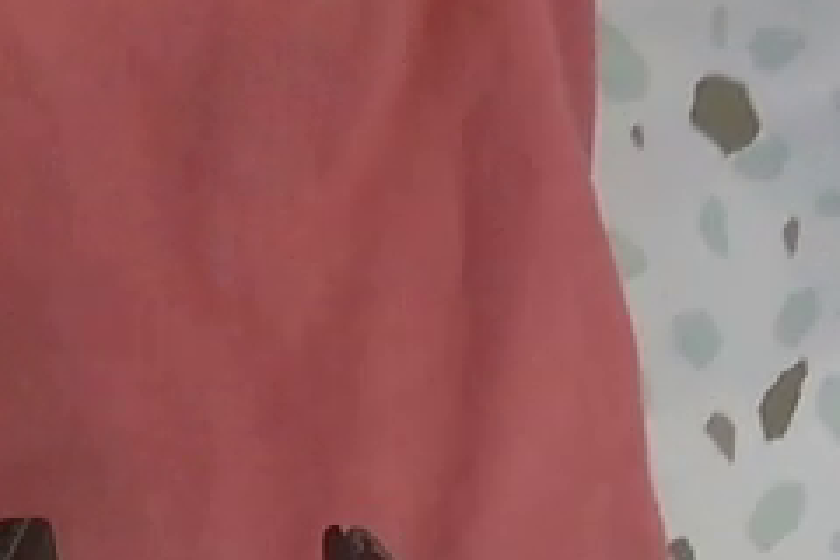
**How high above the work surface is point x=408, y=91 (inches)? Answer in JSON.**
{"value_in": 1.6}

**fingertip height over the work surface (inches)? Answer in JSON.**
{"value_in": 3.6}

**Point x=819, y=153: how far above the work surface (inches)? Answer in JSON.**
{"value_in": 0.0}

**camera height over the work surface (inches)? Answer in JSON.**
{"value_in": 8.8}

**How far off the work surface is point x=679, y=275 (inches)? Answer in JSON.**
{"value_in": 0.0}

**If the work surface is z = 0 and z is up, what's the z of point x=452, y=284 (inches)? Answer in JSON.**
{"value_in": 1.5}

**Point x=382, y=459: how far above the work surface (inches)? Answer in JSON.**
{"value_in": 1.4}

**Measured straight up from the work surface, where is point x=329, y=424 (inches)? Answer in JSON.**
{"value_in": 1.4}

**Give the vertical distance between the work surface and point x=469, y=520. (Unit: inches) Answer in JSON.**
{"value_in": 1.6}

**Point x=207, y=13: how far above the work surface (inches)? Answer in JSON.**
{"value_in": 1.6}

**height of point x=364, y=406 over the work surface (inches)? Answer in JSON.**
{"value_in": 1.4}

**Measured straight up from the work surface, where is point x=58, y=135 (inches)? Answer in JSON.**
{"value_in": 1.4}

